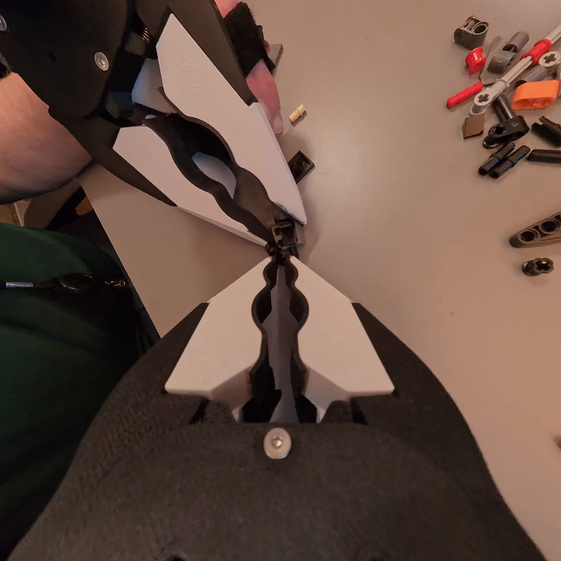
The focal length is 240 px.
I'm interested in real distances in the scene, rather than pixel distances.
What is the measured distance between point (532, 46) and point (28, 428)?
1.284ft

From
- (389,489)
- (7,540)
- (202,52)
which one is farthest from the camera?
(7,540)

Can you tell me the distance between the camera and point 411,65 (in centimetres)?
14.1

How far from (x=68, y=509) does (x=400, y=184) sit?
173 mm

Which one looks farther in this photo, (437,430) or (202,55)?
(202,55)

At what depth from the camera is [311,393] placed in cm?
7.2

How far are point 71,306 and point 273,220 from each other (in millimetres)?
212

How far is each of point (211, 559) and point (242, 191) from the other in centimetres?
18.4

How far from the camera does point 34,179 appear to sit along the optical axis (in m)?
0.267

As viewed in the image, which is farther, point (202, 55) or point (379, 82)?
point (379, 82)

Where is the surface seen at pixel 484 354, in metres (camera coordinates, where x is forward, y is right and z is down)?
(0.112, 0.097, 0.035)

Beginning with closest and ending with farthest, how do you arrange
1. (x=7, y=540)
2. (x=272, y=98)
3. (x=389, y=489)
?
1. (x=389, y=489)
2. (x=272, y=98)
3. (x=7, y=540)

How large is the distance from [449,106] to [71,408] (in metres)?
0.346

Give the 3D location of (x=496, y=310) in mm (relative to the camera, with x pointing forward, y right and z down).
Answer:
(112, 103, 14)

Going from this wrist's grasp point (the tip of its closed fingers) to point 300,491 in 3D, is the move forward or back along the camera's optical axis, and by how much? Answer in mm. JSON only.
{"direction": "back", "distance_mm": 110}

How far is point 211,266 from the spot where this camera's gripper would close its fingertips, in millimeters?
65

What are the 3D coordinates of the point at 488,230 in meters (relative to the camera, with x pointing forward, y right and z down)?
(0.117, 0.103, -0.025)

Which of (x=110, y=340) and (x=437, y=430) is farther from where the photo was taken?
(x=110, y=340)

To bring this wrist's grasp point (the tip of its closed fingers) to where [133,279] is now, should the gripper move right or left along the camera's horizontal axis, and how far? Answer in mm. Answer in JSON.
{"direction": "left", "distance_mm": 139}

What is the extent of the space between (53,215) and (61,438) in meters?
0.408

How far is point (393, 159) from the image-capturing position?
13.9 cm

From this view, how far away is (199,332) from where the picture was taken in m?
0.080

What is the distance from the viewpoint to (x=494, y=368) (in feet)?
0.360

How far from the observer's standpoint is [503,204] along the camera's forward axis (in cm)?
11.6

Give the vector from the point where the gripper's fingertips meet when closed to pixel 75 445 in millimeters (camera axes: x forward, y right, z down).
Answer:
(49, -176, 155)

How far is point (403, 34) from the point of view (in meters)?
0.145

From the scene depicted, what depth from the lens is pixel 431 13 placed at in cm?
14.0
